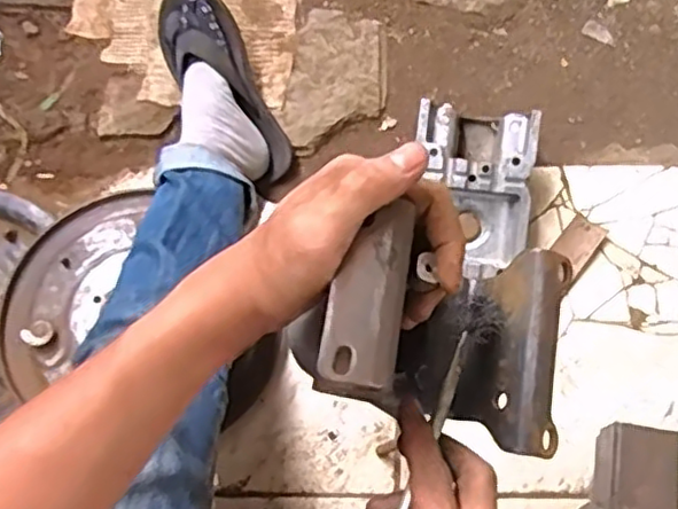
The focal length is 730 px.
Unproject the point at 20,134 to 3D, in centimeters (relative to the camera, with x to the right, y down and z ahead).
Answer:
(-39.7, -15.1, 97.2)

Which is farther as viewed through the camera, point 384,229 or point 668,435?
point 668,435

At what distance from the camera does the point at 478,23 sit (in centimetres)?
98.8

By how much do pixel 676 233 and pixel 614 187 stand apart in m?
0.094

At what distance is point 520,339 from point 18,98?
83.1cm

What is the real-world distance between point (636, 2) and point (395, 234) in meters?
0.836

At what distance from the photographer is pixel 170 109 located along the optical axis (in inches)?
38.15

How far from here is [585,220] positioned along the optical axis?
0.871 metres

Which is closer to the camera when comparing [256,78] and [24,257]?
[24,257]

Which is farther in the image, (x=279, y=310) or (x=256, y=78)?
(x=256, y=78)

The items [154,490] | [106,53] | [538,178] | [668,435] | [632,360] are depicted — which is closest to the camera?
[154,490]

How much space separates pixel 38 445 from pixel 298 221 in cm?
13.6

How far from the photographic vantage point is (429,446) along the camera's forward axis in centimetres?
33.3

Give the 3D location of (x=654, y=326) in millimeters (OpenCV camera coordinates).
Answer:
(373, 85, 822)

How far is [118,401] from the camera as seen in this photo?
1.024ft

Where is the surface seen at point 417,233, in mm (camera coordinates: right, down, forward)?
(35, -10, 325)

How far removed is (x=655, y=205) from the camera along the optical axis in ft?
2.847

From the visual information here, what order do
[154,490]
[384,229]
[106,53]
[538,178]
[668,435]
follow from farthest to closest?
[106,53], [538,178], [668,435], [154,490], [384,229]

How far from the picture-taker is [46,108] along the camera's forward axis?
97.8 centimetres

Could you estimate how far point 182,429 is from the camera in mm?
568

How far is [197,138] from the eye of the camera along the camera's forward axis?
2.734 feet

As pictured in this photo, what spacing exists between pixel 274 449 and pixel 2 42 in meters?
0.650

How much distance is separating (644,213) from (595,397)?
0.790 ft
